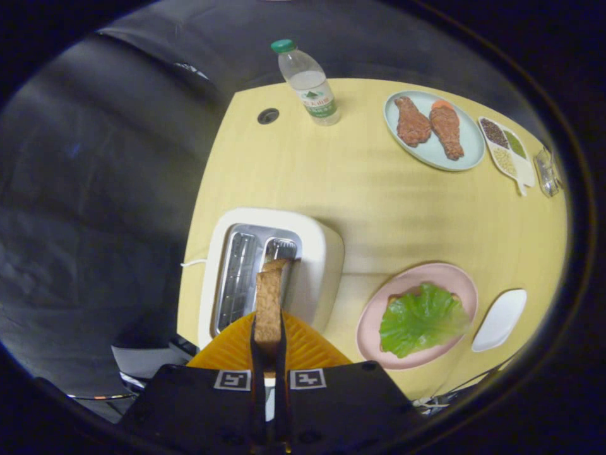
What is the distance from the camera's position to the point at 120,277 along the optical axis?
0.47 metres

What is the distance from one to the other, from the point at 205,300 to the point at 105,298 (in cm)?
61.6

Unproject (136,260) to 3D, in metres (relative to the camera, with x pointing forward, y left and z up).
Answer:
(0.513, 0.546, -0.120)

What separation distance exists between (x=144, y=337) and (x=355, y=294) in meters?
0.88

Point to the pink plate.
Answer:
(377, 316)

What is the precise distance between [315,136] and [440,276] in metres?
0.36

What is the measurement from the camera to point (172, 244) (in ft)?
2.08

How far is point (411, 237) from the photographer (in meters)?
0.29

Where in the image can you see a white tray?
[500, 318]

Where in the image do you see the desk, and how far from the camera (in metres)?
(367, 189), 0.330 metres

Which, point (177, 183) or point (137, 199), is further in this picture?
point (177, 183)

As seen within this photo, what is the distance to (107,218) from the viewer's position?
395 millimetres

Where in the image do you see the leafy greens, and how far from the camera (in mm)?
(420, 318), 244 mm

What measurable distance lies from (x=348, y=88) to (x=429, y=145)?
242 millimetres

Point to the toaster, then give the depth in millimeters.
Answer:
(314, 261), 160 millimeters

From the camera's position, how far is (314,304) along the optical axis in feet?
0.50

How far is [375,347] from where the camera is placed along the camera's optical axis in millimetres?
266

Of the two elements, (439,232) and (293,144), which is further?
(293,144)

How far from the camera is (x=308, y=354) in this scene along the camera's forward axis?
85 millimetres

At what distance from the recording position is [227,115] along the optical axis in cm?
47.5

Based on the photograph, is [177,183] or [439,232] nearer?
[439,232]

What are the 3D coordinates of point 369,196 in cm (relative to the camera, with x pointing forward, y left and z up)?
(32.7, -11.1, 5.9)
